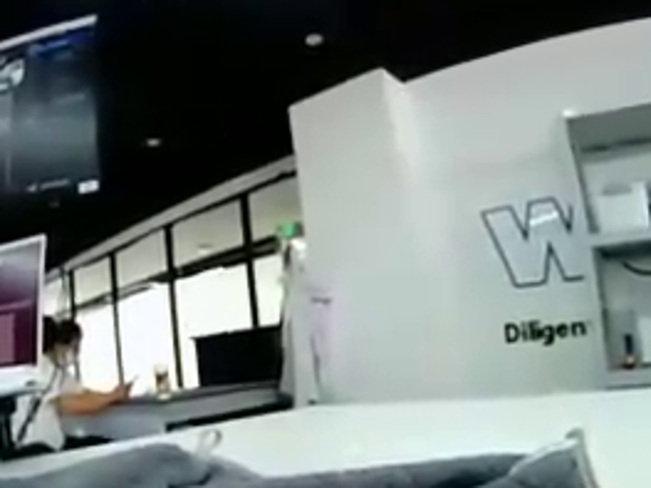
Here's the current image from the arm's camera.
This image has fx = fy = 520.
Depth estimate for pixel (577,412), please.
0.73 m
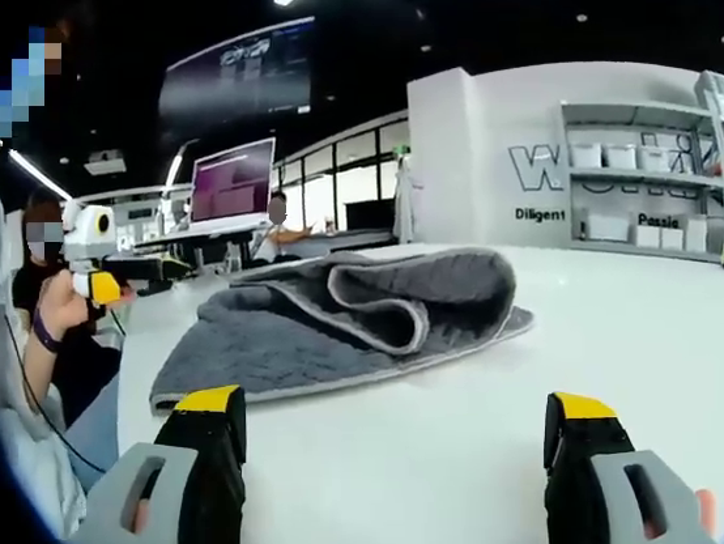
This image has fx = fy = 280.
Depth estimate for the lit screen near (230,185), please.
0.76 m
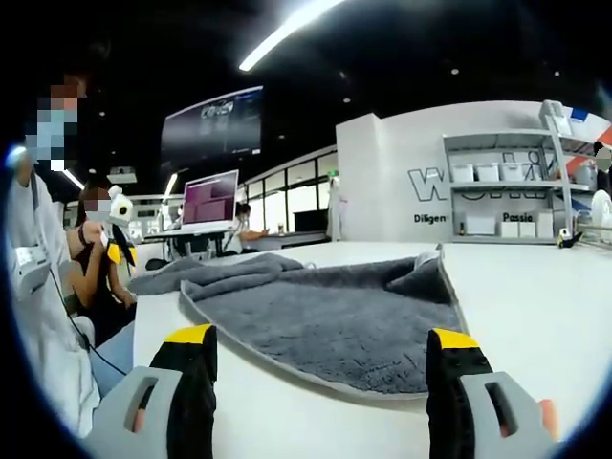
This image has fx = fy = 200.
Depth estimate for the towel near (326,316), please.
0.23 m
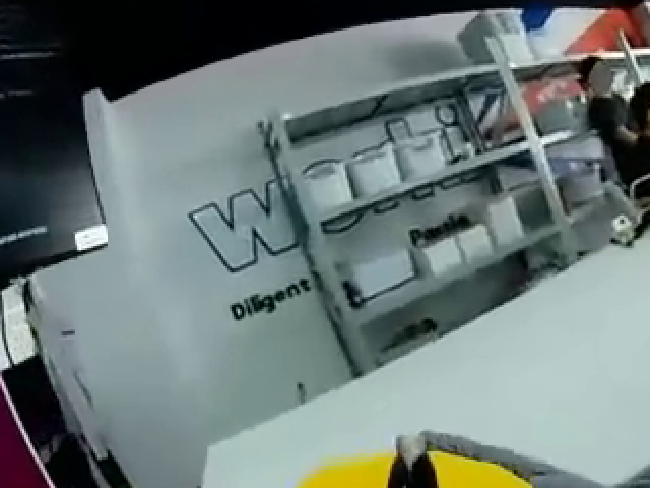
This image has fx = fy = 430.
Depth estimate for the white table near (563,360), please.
0.67 m
